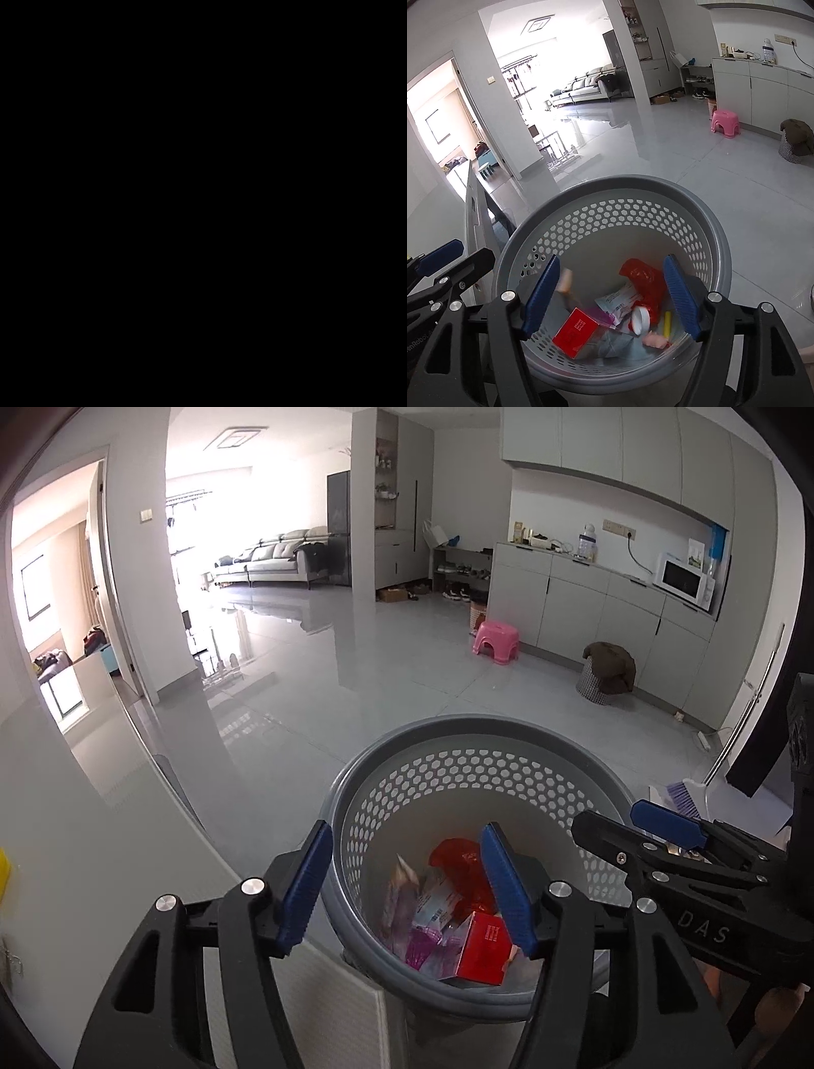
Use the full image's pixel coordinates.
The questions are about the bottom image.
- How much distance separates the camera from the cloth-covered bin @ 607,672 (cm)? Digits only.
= 156.2
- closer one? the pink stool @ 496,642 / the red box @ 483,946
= red box
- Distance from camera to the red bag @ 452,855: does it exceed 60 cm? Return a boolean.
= false
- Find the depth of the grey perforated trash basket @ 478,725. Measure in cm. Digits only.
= 30.0
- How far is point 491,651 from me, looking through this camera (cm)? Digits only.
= 212.1
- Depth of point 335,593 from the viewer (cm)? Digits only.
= 358.6
